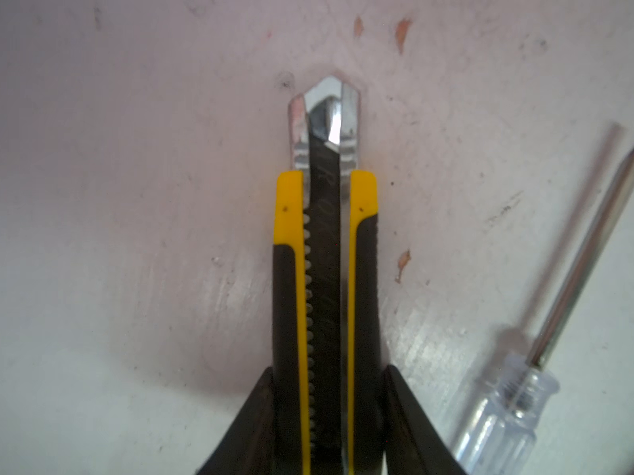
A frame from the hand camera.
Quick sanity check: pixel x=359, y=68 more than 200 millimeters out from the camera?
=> Nope
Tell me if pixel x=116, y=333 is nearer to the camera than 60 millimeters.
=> Nope
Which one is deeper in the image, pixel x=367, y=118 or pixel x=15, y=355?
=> Pixel x=15, y=355
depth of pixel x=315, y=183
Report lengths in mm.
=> 75 millimeters
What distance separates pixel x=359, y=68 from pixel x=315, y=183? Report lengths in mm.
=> 33 millimeters
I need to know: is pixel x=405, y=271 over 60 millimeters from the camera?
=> Yep
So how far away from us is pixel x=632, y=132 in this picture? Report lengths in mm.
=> 76 millimeters
